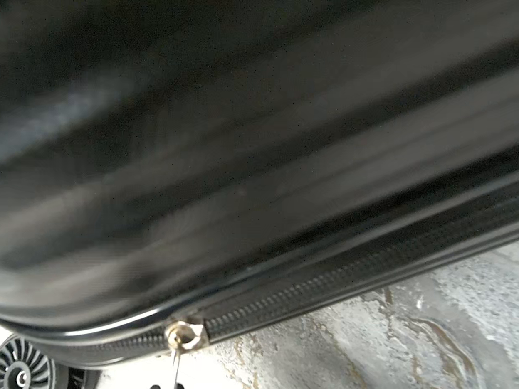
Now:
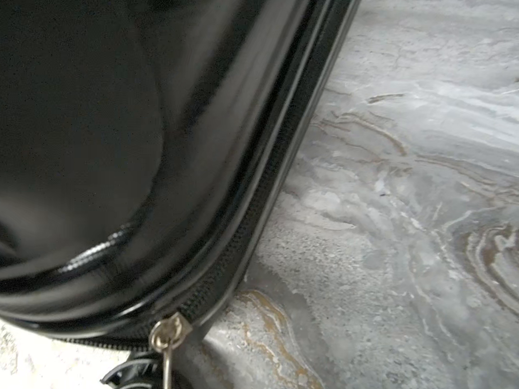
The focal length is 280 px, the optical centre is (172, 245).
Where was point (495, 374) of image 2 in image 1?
out of view
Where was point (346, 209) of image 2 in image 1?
out of view
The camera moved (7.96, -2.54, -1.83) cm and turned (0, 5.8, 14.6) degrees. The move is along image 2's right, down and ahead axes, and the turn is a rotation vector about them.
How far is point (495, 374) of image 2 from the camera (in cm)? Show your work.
Same point in image 1: out of view, so can't triangulate
Estimated depth ≈ 14.4 cm
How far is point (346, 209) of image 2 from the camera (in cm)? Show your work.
Same point in image 1: out of view, so can't triangulate
Estimated depth ≈ 19.3 cm
